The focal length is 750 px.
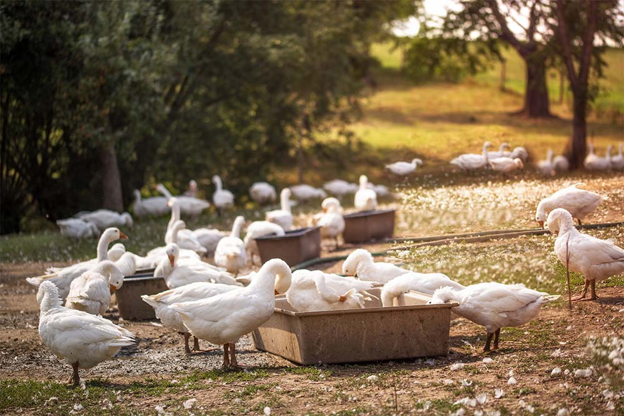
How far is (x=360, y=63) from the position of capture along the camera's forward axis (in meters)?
39.0

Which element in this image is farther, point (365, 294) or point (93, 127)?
point (93, 127)

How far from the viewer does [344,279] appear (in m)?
8.83

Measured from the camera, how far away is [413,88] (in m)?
31.0

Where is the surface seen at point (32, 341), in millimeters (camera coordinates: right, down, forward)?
(-3455, 1652, 9328)

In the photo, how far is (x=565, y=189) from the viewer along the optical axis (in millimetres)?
8797

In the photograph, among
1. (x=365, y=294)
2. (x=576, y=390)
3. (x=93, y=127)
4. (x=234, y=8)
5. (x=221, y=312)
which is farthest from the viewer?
(x=234, y=8)

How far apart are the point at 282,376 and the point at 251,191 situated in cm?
1862

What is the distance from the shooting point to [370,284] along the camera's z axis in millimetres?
9039

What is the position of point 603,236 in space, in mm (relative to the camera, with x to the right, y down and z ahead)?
(3241, 319, 8375)

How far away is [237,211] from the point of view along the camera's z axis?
79.9 ft

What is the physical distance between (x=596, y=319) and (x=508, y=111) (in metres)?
5.36

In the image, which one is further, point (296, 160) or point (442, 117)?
point (296, 160)

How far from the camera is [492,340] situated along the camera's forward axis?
8.45 metres

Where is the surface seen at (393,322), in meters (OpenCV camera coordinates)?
(0.82, 1.16, 7.60)

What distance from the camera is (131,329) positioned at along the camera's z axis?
391 inches

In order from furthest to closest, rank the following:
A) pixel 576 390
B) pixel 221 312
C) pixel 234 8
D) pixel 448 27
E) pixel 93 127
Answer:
pixel 234 8, pixel 93 127, pixel 448 27, pixel 221 312, pixel 576 390

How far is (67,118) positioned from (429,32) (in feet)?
33.3

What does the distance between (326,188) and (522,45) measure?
1467cm

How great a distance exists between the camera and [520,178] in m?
9.95

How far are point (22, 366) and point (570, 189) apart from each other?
256 inches

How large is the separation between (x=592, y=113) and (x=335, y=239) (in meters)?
5.97

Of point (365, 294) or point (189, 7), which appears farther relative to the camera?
point (189, 7)
